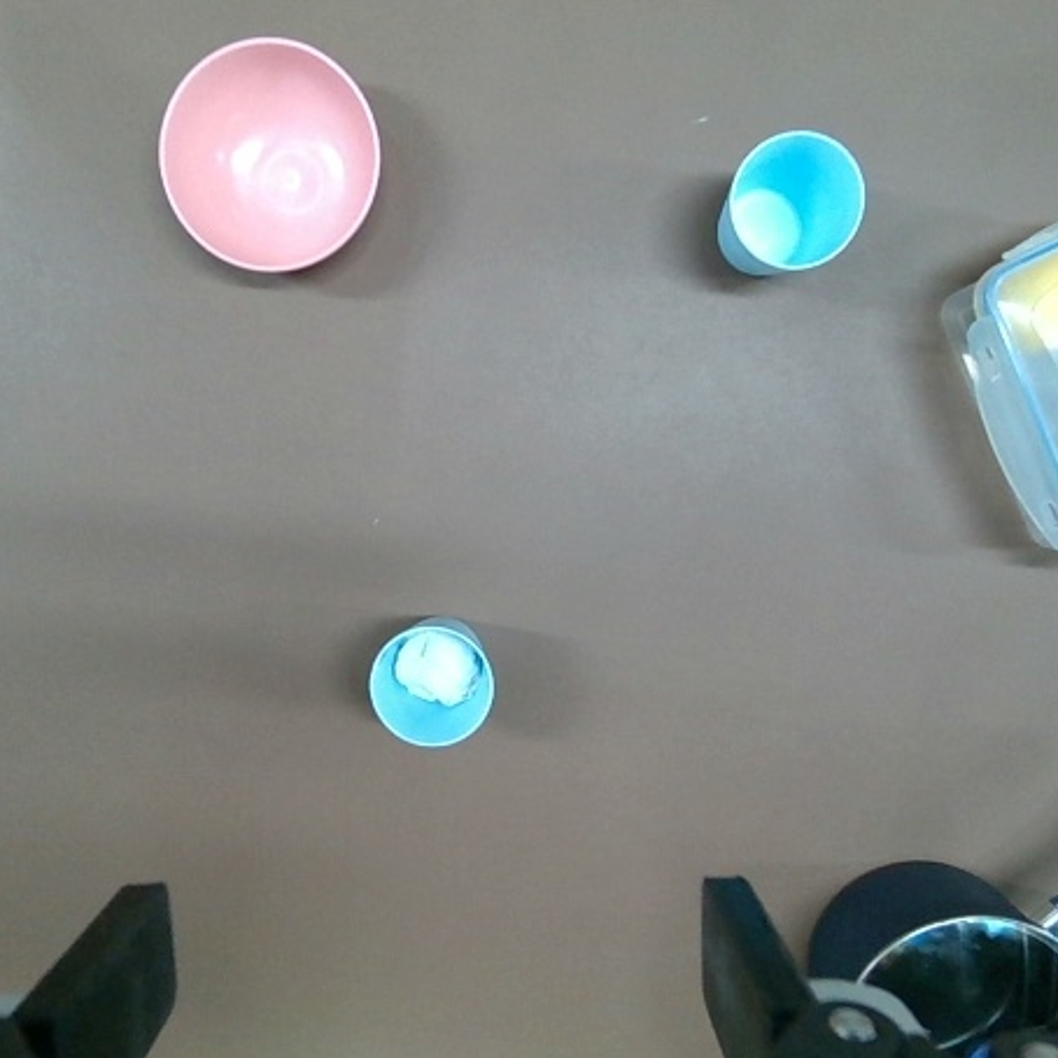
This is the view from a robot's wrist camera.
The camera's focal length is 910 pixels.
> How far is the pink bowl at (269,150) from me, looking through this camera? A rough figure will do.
Approx. 58 centimeters.
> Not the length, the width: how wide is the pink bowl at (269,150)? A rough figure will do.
Approx. 13 centimeters.
